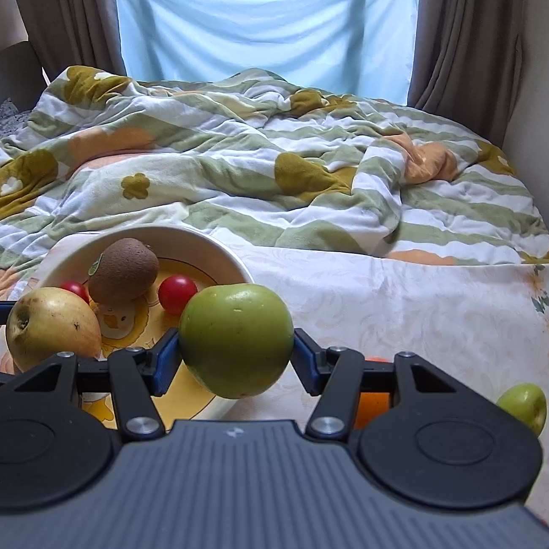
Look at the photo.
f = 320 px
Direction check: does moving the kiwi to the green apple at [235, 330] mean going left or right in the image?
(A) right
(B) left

(A) right

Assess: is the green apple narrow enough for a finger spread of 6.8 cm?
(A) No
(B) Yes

(B) Yes

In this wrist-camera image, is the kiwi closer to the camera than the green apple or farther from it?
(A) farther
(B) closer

(A) farther

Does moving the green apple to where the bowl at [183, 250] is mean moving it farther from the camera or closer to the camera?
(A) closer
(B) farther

(B) farther

